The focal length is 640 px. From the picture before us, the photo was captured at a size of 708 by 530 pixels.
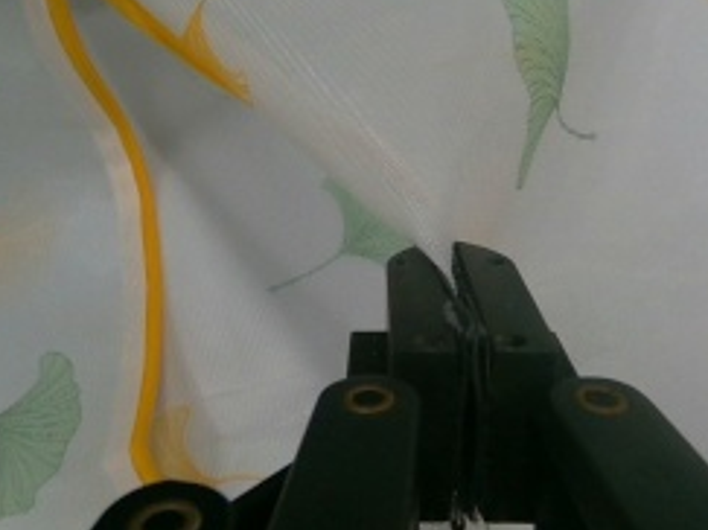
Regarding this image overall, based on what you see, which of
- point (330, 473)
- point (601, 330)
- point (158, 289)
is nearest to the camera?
point (330, 473)

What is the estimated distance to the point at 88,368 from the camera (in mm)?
231

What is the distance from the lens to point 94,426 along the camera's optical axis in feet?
0.729

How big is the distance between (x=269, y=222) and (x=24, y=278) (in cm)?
9.8

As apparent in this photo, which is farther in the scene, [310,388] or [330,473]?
[310,388]

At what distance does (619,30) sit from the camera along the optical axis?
24.6cm

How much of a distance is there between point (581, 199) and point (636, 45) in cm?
7.2

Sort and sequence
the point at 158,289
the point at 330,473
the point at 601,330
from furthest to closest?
the point at 158,289, the point at 601,330, the point at 330,473

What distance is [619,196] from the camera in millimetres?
222

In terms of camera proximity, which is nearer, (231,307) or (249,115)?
(231,307)

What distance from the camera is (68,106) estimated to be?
26.4 cm

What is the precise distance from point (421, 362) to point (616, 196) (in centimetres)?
16.9

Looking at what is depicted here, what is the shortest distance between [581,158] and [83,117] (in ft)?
0.655

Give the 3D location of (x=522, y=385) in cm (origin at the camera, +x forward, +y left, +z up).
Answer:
(7.8, -2.1, -1.5)

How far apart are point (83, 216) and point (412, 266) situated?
0.186 meters

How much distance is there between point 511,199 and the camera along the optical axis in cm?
22.8

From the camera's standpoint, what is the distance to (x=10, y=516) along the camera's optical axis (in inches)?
8.54

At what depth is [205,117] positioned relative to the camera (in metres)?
0.264

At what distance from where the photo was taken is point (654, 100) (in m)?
0.233

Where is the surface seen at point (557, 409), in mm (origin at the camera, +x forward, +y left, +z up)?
(69, -23, -16)

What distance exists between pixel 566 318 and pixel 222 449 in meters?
0.123

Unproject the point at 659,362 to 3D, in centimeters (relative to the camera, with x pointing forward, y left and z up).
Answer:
(19.9, -9.9, -3.2)

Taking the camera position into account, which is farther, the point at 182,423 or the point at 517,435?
the point at 182,423
